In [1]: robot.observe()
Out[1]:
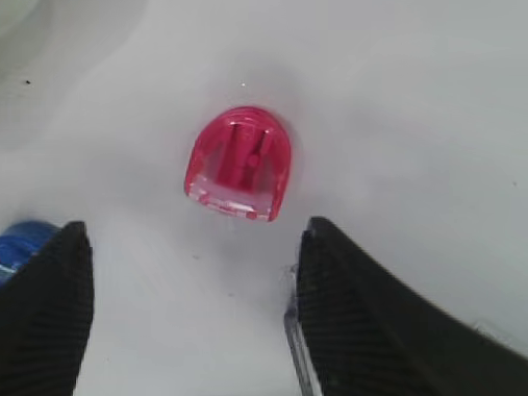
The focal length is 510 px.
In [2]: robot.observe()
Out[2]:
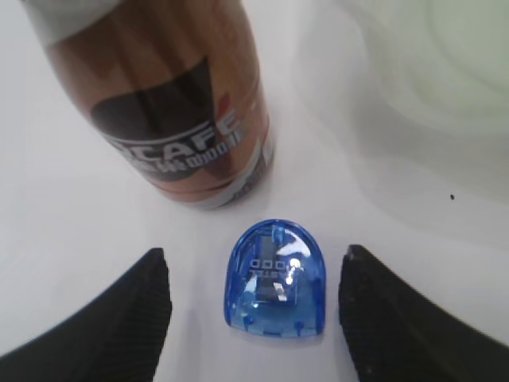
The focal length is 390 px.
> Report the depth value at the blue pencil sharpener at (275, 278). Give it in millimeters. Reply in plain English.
I'd say 141 mm.
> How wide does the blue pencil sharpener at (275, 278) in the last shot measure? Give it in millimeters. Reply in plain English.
Maybe 36 mm.
